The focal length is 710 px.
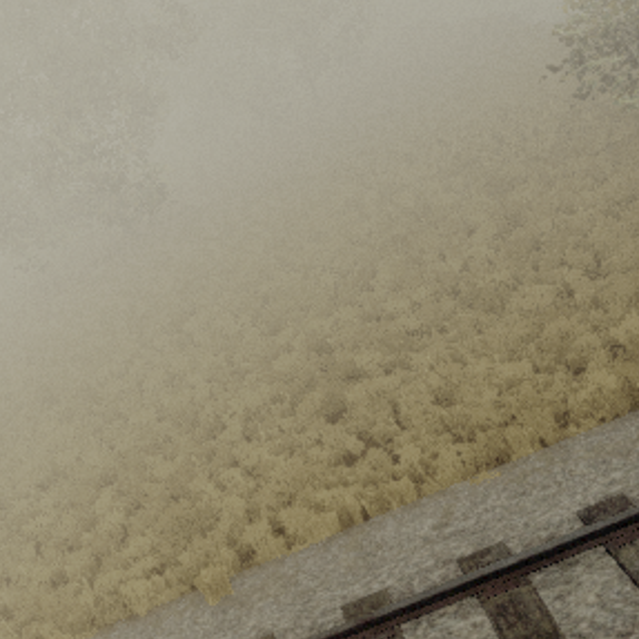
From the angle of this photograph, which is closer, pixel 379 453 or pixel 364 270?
pixel 379 453

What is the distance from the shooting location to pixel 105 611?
33.9 feet

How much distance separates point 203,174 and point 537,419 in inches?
1349

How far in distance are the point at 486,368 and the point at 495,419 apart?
1820 mm

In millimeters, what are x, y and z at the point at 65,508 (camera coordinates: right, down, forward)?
(-5015, 3736, 13458)

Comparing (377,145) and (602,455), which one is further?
(377,145)

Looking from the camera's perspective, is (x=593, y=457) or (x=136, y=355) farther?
(x=136, y=355)

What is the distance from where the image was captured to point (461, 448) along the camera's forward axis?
1018cm

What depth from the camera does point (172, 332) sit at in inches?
767

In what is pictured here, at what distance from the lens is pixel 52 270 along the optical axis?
34534 millimetres

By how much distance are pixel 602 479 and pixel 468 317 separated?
19.4ft

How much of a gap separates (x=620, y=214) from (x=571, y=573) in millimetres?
10343

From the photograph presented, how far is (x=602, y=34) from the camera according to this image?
1836 cm

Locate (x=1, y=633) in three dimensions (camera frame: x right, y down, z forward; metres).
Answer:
(-4.93, 4.86, 10.40)

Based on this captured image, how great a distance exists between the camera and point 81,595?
33.8ft

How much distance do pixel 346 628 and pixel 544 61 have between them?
30.3 meters

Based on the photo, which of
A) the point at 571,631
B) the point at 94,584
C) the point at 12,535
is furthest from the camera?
the point at 12,535

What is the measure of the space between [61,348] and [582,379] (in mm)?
15609

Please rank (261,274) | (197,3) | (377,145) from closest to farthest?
(261,274)
(377,145)
(197,3)

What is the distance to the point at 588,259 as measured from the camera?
45.6 ft

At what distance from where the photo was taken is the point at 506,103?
26306mm

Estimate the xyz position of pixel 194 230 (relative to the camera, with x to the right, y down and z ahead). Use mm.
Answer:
(-5223, -3602, 29199)
